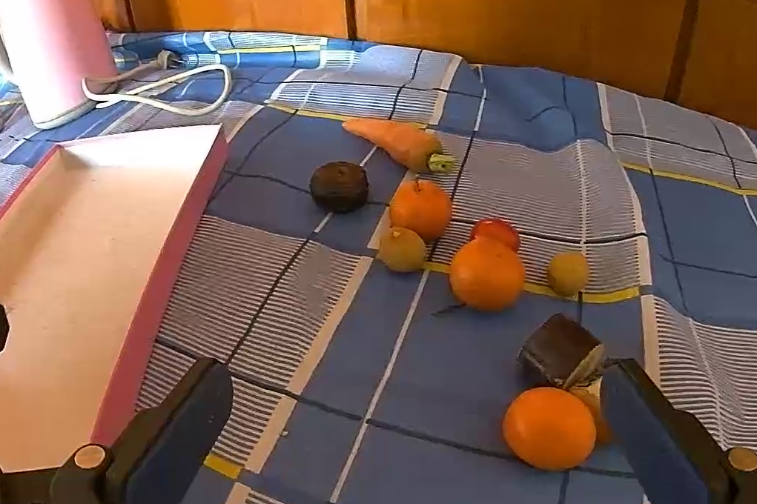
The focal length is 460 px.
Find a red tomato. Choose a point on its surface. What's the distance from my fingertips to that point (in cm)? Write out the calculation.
Where the fingertips would meet: at (418, 351), depth ≈ 12.9 cm
Red tomato: at (497, 228), depth ≈ 26.9 cm
Ahead = object depth - fingertip depth = 26.9 - 12.9 = 14.0 cm
Right of the fingertips ≈ 4.8 cm
Down from the fingertips ≈ -3.5 cm
Distance = √(ahead² + right² + down²) = √(14.0² + 4.8² + (-3.5)²) = 15.2 cm
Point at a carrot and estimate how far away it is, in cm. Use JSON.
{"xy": [410, 145], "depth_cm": 33.6}
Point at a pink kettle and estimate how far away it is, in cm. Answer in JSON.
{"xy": [47, 41], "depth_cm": 38.1}
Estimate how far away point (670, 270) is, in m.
0.26
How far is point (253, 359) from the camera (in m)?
0.22
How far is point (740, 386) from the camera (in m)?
0.20
